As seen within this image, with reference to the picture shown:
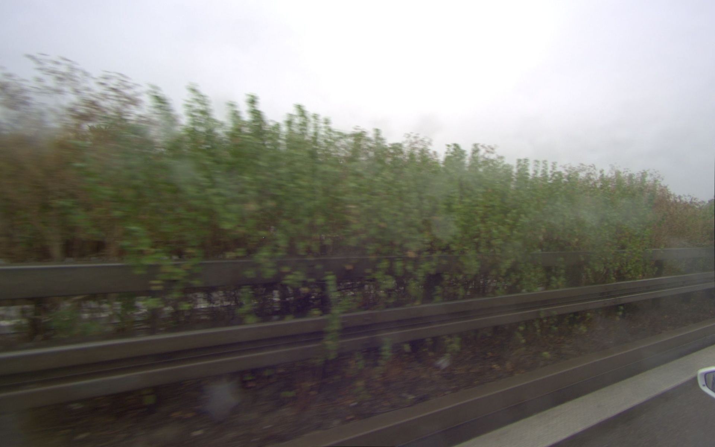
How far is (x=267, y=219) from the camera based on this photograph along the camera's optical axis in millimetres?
2661

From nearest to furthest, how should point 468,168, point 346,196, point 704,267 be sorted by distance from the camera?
1. point 346,196
2. point 468,168
3. point 704,267

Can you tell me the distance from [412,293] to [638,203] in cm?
453

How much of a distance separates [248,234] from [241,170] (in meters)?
0.44

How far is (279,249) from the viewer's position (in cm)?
270

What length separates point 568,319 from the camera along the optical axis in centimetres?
512

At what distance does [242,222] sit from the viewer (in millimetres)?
2446

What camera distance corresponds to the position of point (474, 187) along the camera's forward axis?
3.75 meters

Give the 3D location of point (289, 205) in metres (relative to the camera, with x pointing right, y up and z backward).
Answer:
(-0.51, 0.14, -2.66)

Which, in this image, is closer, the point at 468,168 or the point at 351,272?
the point at 351,272

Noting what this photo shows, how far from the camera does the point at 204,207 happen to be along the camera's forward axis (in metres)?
2.55

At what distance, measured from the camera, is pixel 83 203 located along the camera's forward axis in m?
2.40

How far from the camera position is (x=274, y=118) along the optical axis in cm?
271

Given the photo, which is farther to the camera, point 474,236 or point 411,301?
point 474,236

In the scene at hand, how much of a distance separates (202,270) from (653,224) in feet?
21.3

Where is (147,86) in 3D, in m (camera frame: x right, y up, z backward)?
(-1.40, 0.89, -2.42)

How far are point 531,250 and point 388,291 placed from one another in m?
2.16

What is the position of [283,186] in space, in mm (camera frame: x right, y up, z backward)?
(-507, 256, -2438)

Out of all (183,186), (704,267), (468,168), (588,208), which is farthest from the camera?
(704,267)

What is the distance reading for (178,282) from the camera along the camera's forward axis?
240 centimetres

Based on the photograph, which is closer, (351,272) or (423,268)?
(351,272)

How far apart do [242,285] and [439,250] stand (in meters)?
1.79

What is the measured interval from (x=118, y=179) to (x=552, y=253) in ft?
14.9
